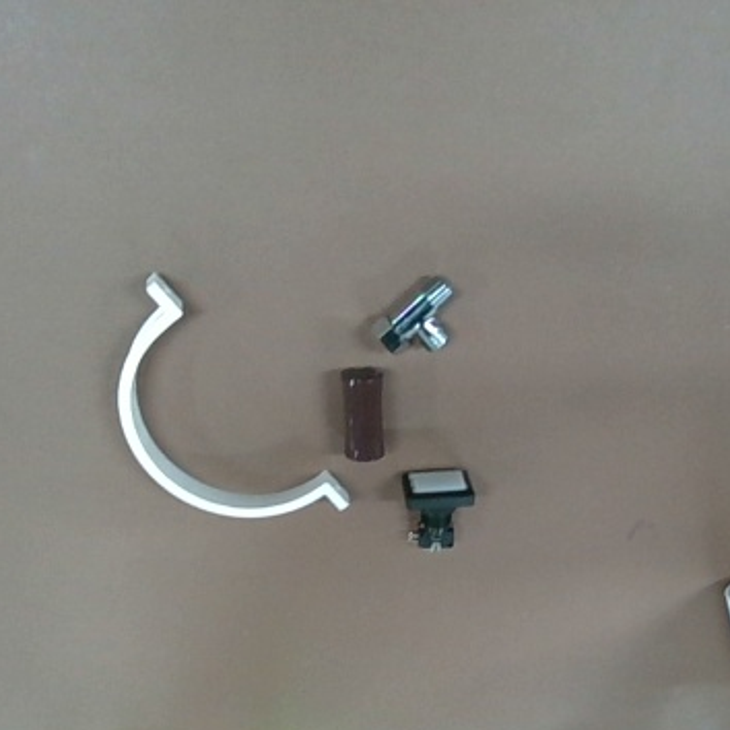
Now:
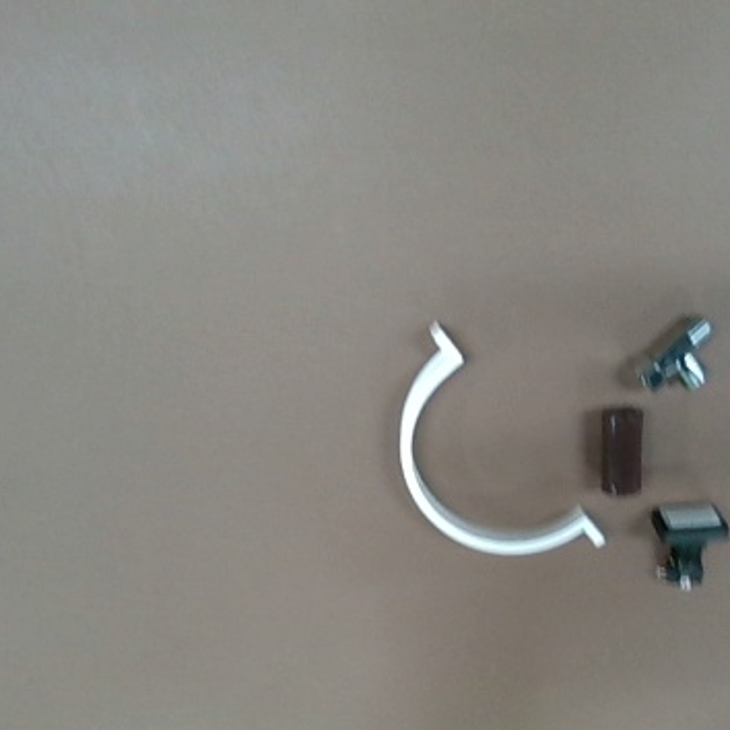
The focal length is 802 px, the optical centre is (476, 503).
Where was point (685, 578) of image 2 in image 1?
[436, 544]
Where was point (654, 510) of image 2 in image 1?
[403, 474]
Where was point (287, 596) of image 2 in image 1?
[7, 562]
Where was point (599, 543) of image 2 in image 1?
[343, 507]
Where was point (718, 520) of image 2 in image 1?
[465, 486]
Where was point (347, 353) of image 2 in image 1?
[53, 300]
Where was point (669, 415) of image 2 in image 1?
[413, 377]
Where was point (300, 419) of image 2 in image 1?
[3, 371]
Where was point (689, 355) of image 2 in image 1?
[429, 318]
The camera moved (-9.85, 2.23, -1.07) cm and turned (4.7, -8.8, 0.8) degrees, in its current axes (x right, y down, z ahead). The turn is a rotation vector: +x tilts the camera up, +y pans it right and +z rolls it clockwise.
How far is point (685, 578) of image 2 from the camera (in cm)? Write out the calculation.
In image 1: (436, 544)
Lens distortion: small
Without the rotation = (436, 544) rotated by (-4.7, 8.8, -0.8) degrees = (561, 611)
Disparity in x = 561 − 685 = -124 px
Pixels from centre = 561 − 476 = 85 px
Depth = (focal length × move right − pixels from centre × move ahead) ÷ disparity = (802 × (-9.85) − 85 × (-1.07)) ÷ (-124) = (-7899.7 − (-90.95)) ÷ (-124) = -7808.75 ÷ (-124) = 63.0 cm
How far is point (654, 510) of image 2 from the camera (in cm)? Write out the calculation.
In image 1: (403, 474)
Lens distortion: small
Without the rotation = (403, 474) rotated by (-4.7, 8.8, -0.8) degrees = (527, 540)
Disparity in x = 527 − 654 = -127 px
Pixels from centre = 527 − 476 = 51 px
Depth = (focal length × move right − pixels from centre × move ahead) ÷ disparity = (802 × (-9.85) − 51 × (-1.07)) ÷ (-127) = (-7899.7 − (-54.57)) ÷ (-127) = -7845.13 ÷ (-127) = 61.8 cm
